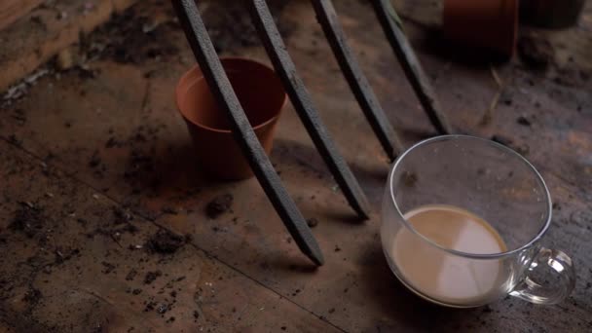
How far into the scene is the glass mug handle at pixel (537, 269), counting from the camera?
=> Approximately 62.2 cm
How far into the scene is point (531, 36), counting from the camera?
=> Approximately 82.9 cm
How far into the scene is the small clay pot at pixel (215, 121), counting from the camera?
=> Approximately 71.7 cm
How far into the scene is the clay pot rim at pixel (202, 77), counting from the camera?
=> Approximately 70.1 cm
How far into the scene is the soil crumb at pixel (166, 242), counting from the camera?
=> Approximately 65.5 cm
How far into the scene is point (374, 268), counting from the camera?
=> Approximately 65.4 cm
